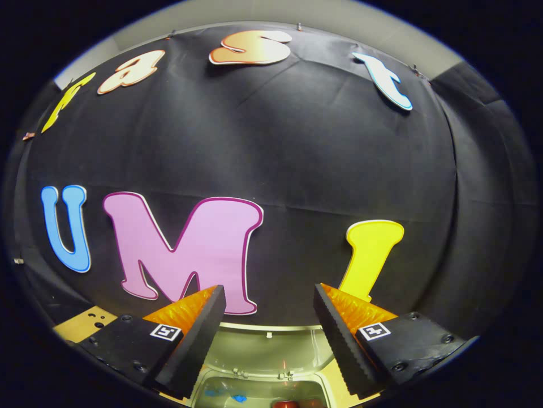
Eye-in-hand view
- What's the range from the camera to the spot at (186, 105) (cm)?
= 27.4
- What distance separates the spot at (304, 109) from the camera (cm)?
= 29.5
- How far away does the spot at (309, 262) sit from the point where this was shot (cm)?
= 32.7
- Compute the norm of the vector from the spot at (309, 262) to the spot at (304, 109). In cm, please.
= 32.6
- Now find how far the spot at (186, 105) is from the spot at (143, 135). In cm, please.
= 10.8
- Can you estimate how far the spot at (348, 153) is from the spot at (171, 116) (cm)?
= 34.7
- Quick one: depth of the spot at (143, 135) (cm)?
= 26.9
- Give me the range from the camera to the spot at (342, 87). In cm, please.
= 29.6
